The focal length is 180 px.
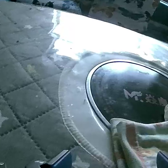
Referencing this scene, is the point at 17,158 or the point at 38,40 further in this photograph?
the point at 38,40

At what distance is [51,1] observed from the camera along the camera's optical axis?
1477mm

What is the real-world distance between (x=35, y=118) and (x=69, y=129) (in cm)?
4.2

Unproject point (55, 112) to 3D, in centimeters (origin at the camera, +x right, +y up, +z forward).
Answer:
(-3.5, -3.4, 22.3)

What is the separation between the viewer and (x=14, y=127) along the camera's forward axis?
0.19 meters

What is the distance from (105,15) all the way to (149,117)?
1564 mm

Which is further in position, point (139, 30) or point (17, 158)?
point (139, 30)

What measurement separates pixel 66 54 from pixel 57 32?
100mm

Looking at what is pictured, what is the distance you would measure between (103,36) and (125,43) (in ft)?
0.20

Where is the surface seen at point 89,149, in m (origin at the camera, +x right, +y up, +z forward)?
(0.005, -0.071, 0.191)

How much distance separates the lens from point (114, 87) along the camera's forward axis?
0.987 feet

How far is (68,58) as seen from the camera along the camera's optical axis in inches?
12.89

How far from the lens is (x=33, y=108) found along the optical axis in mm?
218

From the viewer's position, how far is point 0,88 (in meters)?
0.23

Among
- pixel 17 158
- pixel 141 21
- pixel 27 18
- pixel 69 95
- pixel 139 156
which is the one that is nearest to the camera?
pixel 17 158

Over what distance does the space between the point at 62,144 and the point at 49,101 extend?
6.6 centimetres

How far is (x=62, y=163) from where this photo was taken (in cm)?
11.4

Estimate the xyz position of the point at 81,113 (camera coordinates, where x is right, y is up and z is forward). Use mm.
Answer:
(-3, -38, 234)

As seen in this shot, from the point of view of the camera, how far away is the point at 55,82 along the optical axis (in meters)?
0.27

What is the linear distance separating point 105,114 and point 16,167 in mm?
138

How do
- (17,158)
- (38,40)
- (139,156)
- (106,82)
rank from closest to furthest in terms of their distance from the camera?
(17,158)
(139,156)
(106,82)
(38,40)

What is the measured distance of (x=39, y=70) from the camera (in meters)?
0.28

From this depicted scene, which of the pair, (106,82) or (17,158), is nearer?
(17,158)
